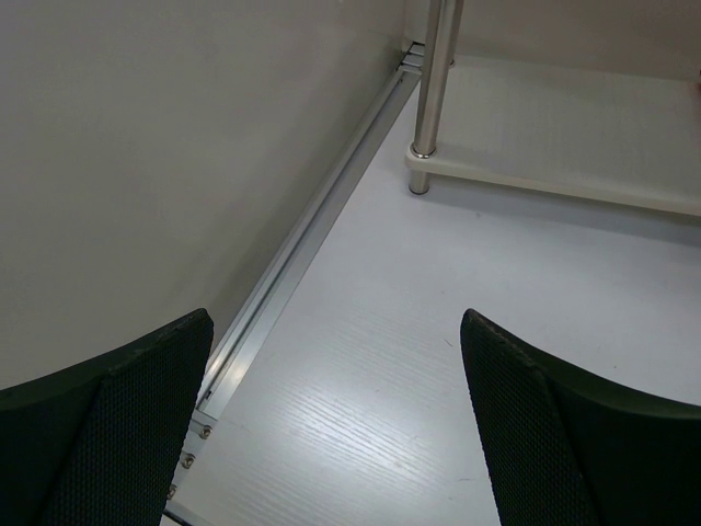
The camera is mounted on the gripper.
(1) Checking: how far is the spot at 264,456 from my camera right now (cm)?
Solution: 39.8 cm
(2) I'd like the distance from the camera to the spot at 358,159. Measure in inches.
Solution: 22.9 in
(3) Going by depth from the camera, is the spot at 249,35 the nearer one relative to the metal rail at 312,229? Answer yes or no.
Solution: Yes
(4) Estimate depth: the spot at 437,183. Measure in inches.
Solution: 21.5 in
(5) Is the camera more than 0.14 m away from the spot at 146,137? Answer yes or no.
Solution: Yes
